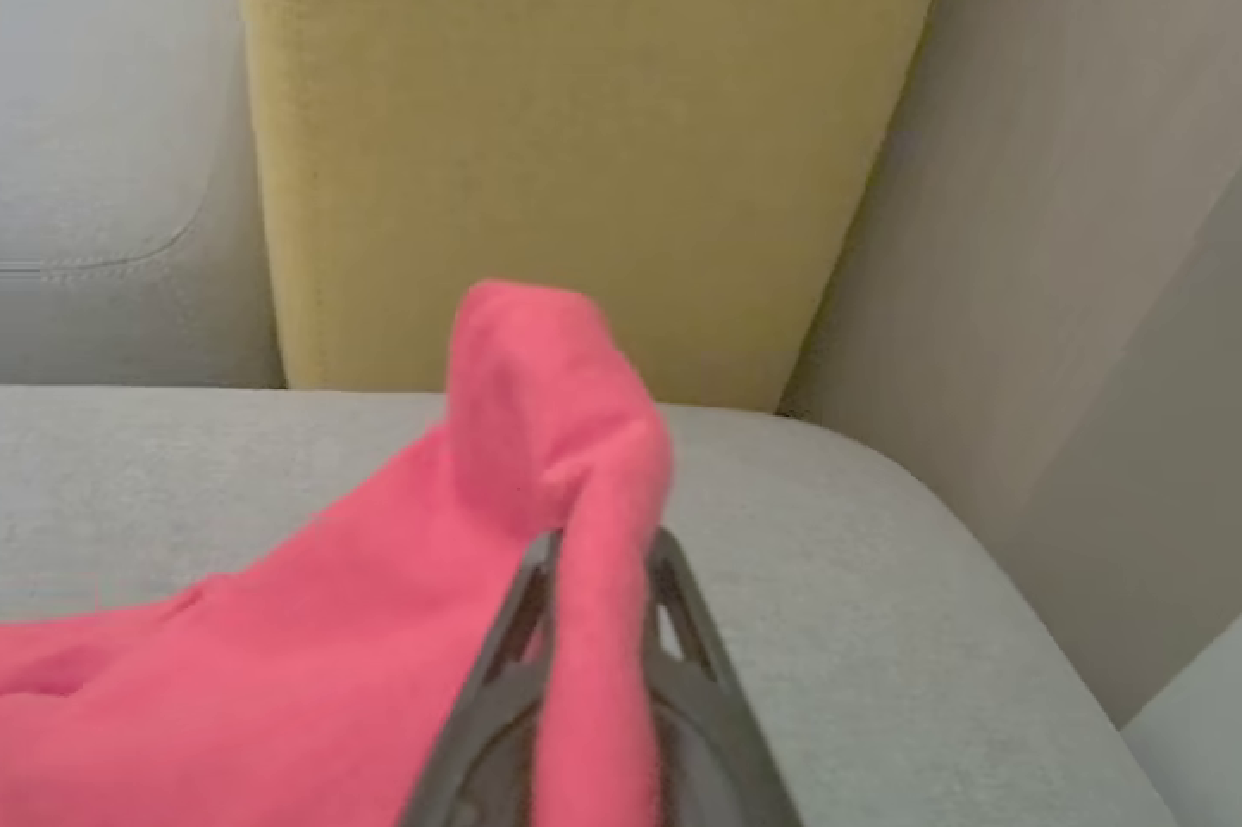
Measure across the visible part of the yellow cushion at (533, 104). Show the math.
Real size ≈ 29.5 cm
Edges: (254, 104), (893, 104)
Size in the image = 893 - 254 = 639 px
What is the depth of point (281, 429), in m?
0.315
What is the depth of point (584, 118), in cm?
36.9
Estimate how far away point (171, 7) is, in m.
0.672
